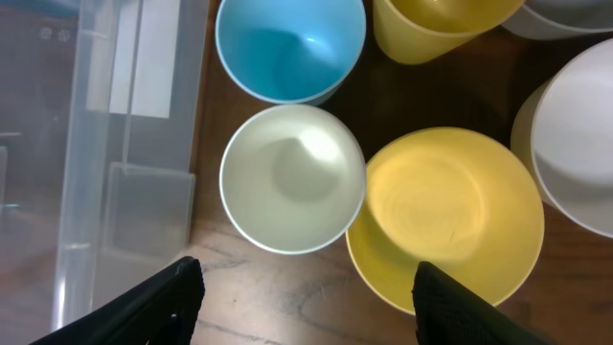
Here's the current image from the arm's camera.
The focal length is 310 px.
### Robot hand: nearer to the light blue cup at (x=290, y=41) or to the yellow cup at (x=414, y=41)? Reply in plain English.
I'd say the yellow cup.

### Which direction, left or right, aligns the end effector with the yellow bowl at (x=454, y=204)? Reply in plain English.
It's right for the yellow bowl at (x=454, y=204).

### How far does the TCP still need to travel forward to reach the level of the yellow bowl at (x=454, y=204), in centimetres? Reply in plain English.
13.0 centimetres forward.

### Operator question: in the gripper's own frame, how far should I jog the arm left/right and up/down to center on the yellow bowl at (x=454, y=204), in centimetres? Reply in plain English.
Shift 11.3 centimetres right and 4.8 centimetres down.

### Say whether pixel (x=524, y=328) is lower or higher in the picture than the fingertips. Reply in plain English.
In the picture, pixel (x=524, y=328) appears lower than the fingertips.

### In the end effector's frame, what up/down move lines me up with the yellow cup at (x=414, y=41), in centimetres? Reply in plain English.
It's 6.5 centimetres up.

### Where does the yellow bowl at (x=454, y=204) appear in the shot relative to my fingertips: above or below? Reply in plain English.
In the shot, the yellow bowl at (x=454, y=204) is above the fingertips.

